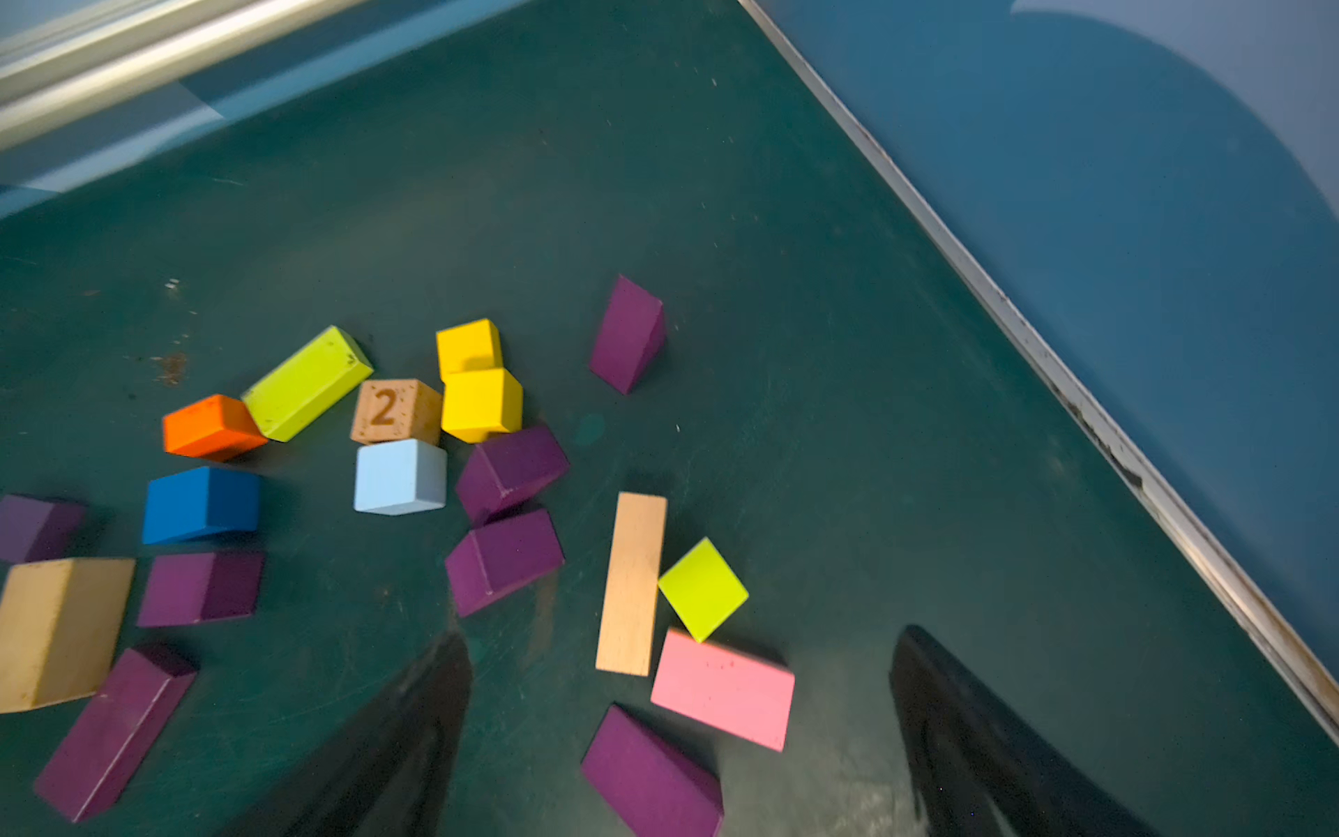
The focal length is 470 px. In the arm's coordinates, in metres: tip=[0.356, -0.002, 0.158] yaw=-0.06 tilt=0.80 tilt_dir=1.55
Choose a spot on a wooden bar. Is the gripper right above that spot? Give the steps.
Wooden bar: pixel (630, 584)
Where the gripper would land: (683, 617)
Offset right in the image ≈ -0.026 m
Offset up in the image ≈ 0.012 m
Image right, in the arm's axes = (cos(yaw), sin(yaw)) = (cos(-0.06), sin(-0.06)) = (0.998, -0.060)
Image up, in the arm's axes = (-sin(yaw), cos(yaw)) = (0.060, 0.998)
Move = offset right × image right + offset up × image up = -0.026 × (0.998, -0.060) + 0.012 × (0.060, 0.998) = (-0.025, 0.014) m
Target = tip + move = (0.356, -0.002) + (-0.025, 0.014) = (0.331, 0.012) m
Distance to move = √((-0.025)² + 0.014²) = 0.029 m
Lined up (within 0.02 m)? 0.029 ≥ 0.02, so no
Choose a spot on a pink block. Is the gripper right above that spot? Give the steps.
Pink block: pixel (722, 689)
Where the gripper would land: (683, 617)
Offset right in the image ≈ 0.017 m
Offset up in the image ≈ -0.029 m
Image right, in the arm's axes = (cos(yaw), sin(yaw)) = (cos(-0.06), sin(-0.06)) = (0.998, -0.060)
Image up, in the arm's axes = (-sin(yaw), cos(yaw)) = (0.060, 0.998)
Move = offset right × image right + offset up × image up = 0.017 × (0.998, -0.060) + (-0.029) × (0.060, 0.998) = (0.015, -0.030) m
Target = tip + move = (0.356, -0.002) + (0.015, -0.030) = (0.371, -0.032) m
Distance to move = √(0.015² + (-0.030)²) = 0.034 m
Lined up (within 0.02 m)? 0.034 ≥ 0.02, so no
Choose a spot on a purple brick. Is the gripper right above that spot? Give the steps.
Purple brick: pixel (653, 775)
Where the gripper would land: (683, 617)
Offset right in the image ≈ -0.013 m
Offset up in the image ≈ -0.059 m
Image right, in the arm's axes = (cos(yaw), sin(yaw)) = (cos(-0.06), sin(-0.06)) = (0.998, -0.060)
Image up, in the arm's axes = (-sin(yaw), cos(yaw)) = (0.060, 0.998)
Move = offset right × image right + offset up × image up = -0.013 × (0.998, -0.060) + (-0.059) × (0.060, 0.998) = (-0.017, -0.058) m
Target = tip + move = (0.356, -0.002) + (-0.017, -0.058) = (0.339, -0.060) m
Distance to move = √((-0.017)² + (-0.058)²) = 0.060 m
Lined up (within 0.02 m)? 0.060 ≥ 0.02, so no
